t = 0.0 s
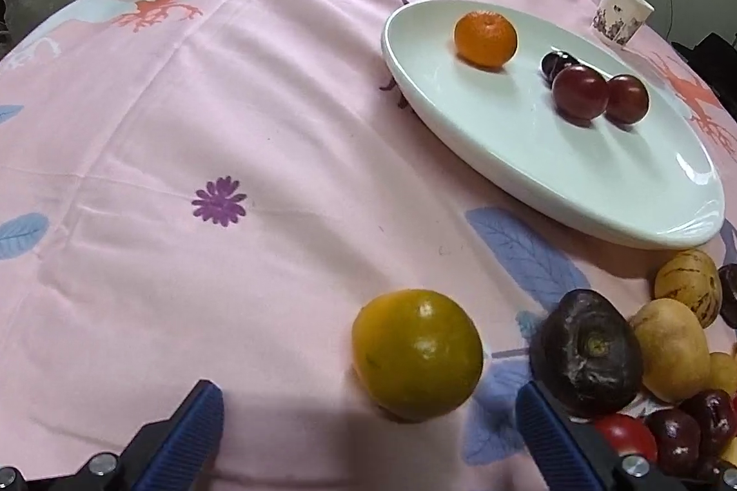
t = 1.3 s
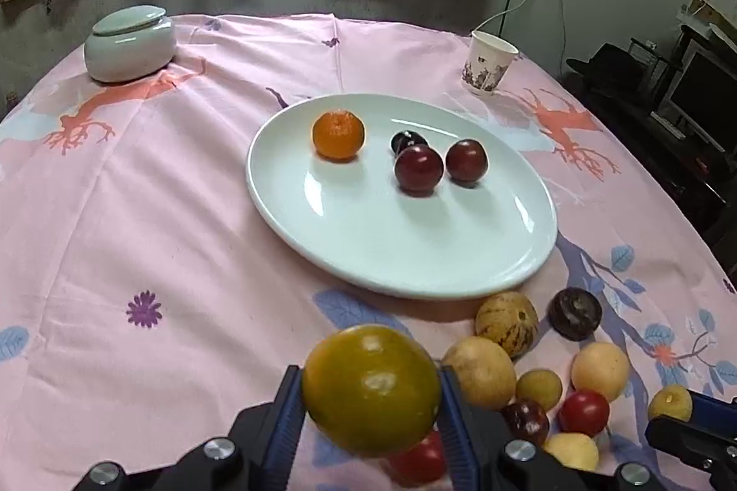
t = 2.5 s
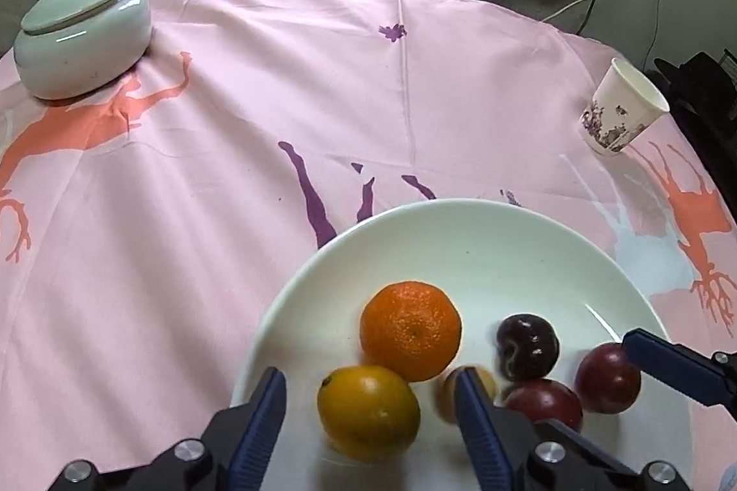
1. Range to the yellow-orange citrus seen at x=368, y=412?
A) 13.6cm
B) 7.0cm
A
